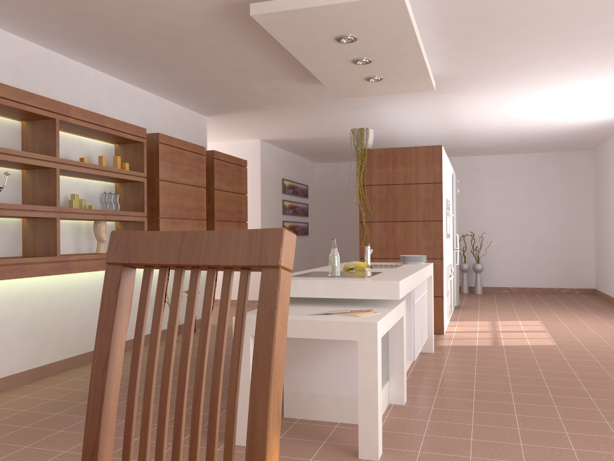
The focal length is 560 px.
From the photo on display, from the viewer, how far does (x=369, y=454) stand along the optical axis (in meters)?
2.63

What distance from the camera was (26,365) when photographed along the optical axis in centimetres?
407

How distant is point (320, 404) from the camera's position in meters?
3.20

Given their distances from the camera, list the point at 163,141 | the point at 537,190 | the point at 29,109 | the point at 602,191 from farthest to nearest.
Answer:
the point at 537,190
the point at 602,191
the point at 163,141
the point at 29,109

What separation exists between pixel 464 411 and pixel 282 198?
635 cm

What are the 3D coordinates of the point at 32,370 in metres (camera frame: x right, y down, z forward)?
(-2.01, 1.02, 4.12)

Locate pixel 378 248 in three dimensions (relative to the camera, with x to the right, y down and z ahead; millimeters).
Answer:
(777, 191, 6151)

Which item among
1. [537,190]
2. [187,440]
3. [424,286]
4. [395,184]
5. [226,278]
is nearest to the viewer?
[226,278]

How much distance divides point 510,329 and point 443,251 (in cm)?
119

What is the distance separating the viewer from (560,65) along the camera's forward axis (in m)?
4.86

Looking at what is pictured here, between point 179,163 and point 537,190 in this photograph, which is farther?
point 537,190

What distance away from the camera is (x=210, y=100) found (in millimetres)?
5982

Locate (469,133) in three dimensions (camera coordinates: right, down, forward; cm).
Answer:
(233, -139, 807)

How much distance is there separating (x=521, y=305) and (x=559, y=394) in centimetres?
483

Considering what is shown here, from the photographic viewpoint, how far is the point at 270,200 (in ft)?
28.9

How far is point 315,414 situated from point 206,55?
2892 millimetres

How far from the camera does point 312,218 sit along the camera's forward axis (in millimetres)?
10927

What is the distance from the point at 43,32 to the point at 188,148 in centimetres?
188

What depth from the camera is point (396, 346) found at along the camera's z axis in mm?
3500

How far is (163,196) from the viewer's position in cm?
517

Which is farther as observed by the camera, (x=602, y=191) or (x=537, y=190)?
(x=537, y=190)

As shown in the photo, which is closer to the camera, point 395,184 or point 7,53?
point 7,53

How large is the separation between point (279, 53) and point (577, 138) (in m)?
5.97
